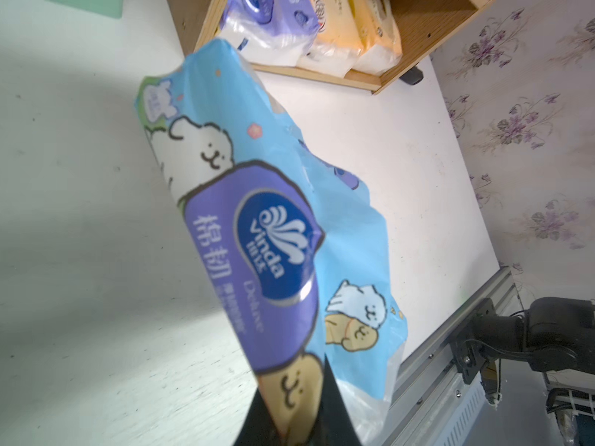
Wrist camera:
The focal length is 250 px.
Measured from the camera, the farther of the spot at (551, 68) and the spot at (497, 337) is the spot at (551, 68).
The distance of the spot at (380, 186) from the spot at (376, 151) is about 0.059 meters.
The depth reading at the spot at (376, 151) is 0.397 meters.
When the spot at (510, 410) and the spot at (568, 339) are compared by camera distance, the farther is the spot at (510, 410).
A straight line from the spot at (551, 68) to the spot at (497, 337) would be 0.596 meters long.
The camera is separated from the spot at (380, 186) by 0.378 meters.
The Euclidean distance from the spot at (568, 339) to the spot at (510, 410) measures 0.229 meters.
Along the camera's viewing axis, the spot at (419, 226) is 0.423 meters out.
